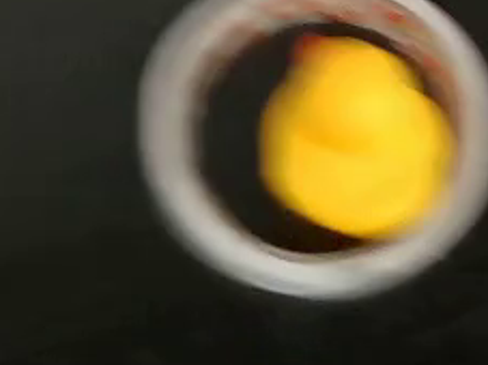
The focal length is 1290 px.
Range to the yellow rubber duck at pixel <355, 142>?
Somewhere near 0.364 meters.
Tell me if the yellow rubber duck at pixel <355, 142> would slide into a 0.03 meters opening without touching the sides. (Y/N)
N
